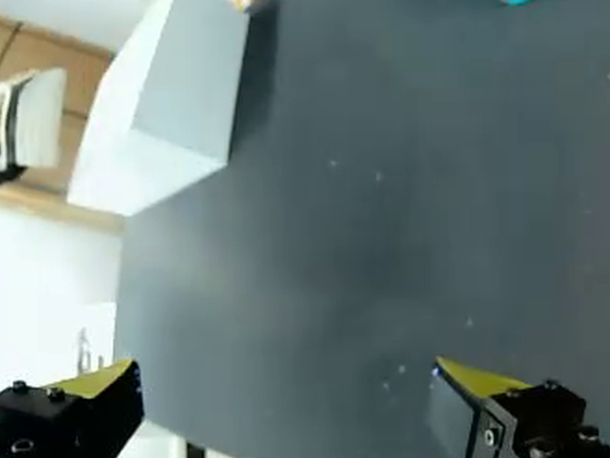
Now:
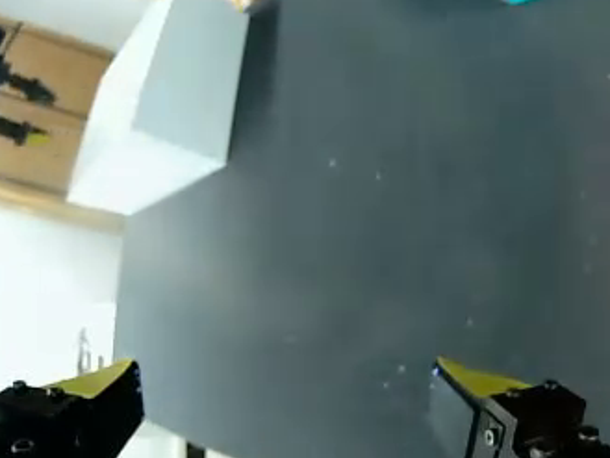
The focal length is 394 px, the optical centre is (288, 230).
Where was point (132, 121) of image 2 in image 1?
[132, 121]
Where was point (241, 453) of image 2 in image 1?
[242, 453]
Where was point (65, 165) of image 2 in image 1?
[66, 166]
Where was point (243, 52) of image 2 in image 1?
[243, 53]
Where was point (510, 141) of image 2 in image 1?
[509, 142]
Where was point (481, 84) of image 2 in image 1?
[480, 84]
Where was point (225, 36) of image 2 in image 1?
[225, 36]
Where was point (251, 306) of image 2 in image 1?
[250, 307]
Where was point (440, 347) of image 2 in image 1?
[439, 348]
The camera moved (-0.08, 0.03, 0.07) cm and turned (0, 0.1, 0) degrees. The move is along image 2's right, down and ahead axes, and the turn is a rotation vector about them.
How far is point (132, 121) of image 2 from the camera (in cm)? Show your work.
Match in image 1: (132, 121)
Lens distortion: too large to triangulate
Estimated depth ~ 43.2 cm
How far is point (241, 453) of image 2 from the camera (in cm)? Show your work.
Match in image 1: (242, 453)
Lens distortion: too large to triangulate
Estimated depth ~ 36.5 cm
